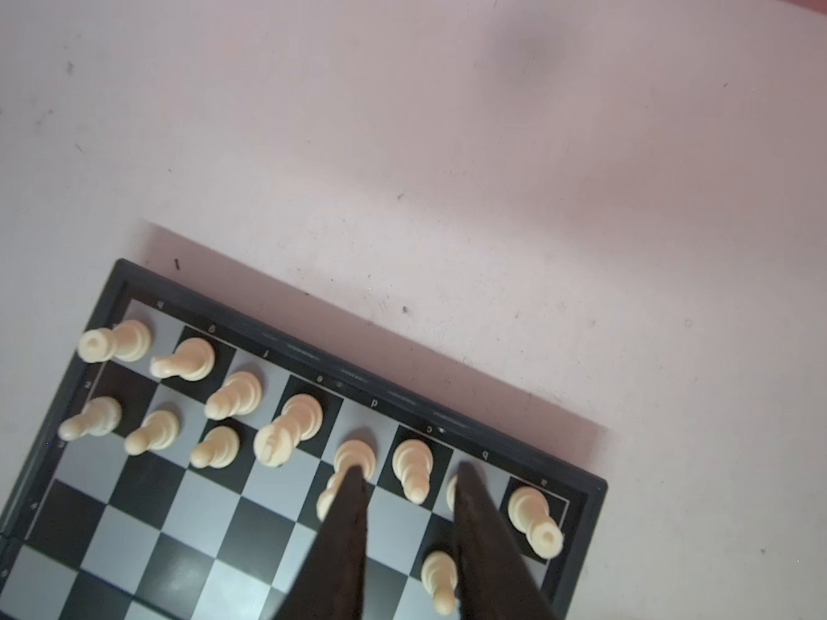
Would at least one of these be false in the camera view: 'the white pawn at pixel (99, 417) is right of the gripper', 'the gripper is left of the white pawn'?
Answer: Yes
For 'the gripper does not have the white pawn on its ___ side' to be accurate in the camera view, which word goes in the blank, left or right?
Answer: Right
After a top-bottom mirror of this image, would the part of the chessboard at pixel (128, 538) sit in the left or right half?
Answer: Left
Which way does the chessboard at pixel (128, 538) travel if it's shoved outward, away from the photo's middle, right or left?
Answer: Left
